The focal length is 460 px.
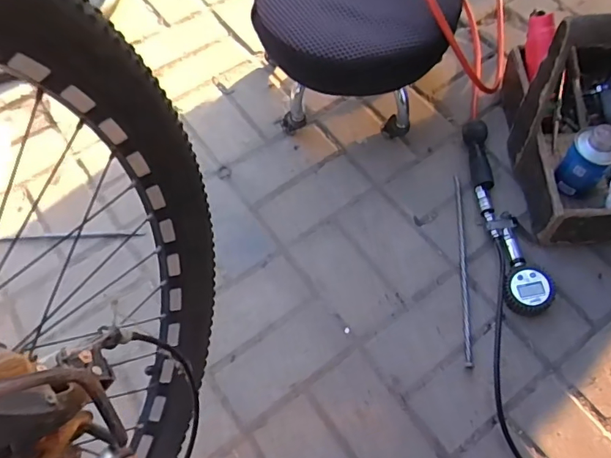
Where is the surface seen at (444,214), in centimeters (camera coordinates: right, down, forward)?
(23.1, -2.3, 74.7)

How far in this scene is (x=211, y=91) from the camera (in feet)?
3.077

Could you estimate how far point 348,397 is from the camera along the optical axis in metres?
0.643

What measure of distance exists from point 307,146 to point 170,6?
0.491 meters

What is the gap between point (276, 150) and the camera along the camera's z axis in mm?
853

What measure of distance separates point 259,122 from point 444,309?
483 millimetres

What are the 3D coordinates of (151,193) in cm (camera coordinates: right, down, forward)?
(-13.3, -3.0, 42.8)

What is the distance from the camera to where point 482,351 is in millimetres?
627

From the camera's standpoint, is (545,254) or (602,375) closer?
(602,375)

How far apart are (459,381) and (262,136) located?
54.4 cm

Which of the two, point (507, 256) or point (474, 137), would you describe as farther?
point (474, 137)

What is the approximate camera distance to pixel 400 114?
765 millimetres

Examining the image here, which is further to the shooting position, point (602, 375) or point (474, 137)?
point (474, 137)

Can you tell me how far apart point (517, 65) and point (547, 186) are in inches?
9.54

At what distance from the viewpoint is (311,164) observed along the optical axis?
0.829m

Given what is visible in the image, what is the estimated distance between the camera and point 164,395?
19.30 inches

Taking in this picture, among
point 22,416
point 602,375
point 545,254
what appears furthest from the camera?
point 545,254

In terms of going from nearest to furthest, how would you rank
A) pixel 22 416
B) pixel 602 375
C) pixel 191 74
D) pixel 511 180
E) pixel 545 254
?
pixel 22 416, pixel 602 375, pixel 545 254, pixel 511 180, pixel 191 74

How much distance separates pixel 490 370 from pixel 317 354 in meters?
0.246

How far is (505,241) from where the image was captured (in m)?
0.691

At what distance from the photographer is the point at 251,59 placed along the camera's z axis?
96.5cm

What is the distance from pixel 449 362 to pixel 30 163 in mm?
810

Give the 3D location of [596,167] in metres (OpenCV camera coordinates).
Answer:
(0.408, -0.087, 0.610)
